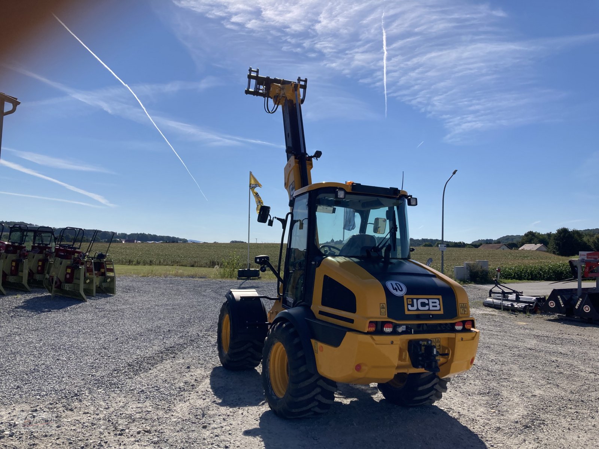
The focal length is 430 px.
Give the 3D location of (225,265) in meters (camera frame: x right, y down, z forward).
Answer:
(-4.18, 2.30, 24.09)

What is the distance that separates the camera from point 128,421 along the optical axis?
4.30 m

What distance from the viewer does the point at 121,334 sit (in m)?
8.41

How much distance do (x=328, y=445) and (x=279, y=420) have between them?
71 centimetres

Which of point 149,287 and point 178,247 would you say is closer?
point 149,287

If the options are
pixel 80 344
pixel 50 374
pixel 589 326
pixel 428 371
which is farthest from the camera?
pixel 589 326

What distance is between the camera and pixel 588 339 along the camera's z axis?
9.62m

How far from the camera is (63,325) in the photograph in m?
9.05

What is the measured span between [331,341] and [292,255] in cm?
166

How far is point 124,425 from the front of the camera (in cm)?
418

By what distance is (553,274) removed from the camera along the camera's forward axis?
30719mm

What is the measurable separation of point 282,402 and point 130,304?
9.45m

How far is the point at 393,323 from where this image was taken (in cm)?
396

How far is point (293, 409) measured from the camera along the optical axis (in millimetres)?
4250

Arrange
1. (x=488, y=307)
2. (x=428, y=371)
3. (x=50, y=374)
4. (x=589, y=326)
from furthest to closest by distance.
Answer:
(x=488, y=307), (x=589, y=326), (x=50, y=374), (x=428, y=371)

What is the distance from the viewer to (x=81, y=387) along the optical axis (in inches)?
206

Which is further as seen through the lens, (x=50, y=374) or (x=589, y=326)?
(x=589, y=326)

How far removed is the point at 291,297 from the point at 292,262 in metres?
0.44

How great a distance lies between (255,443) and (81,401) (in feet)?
7.19

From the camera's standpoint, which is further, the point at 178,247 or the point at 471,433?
the point at 178,247

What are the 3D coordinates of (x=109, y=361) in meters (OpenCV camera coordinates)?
(-2.85, 2.06, 6.43)

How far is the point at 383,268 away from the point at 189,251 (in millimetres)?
54487

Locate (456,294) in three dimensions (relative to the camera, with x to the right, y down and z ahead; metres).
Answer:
(1.61, 0.72, 4.39)
